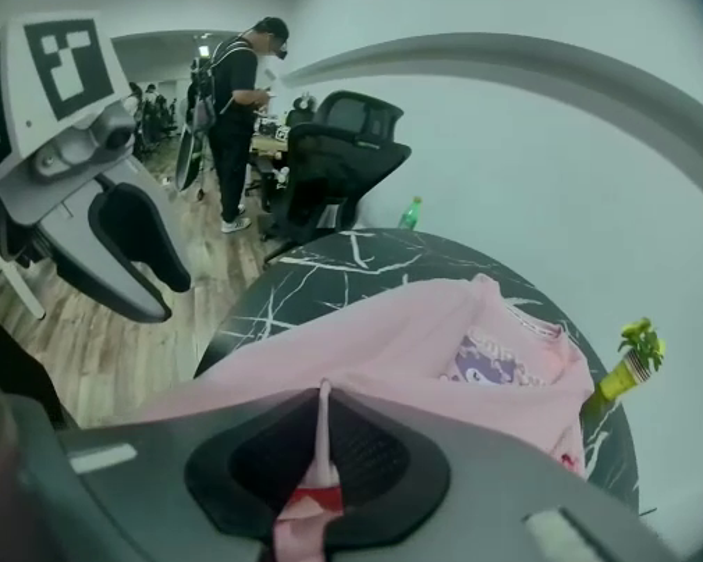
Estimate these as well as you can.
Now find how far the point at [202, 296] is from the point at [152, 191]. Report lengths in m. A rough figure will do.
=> Approx. 1.13 metres
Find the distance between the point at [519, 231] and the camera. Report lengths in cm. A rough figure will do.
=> Approx. 72 centimetres
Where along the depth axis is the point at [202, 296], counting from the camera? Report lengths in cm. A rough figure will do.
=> Approx. 101 centimetres
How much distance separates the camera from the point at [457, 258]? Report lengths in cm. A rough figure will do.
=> Approx. 46 centimetres
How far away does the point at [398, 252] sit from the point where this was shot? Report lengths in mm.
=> Approx. 391 millimetres
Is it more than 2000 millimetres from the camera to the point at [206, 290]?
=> Nope
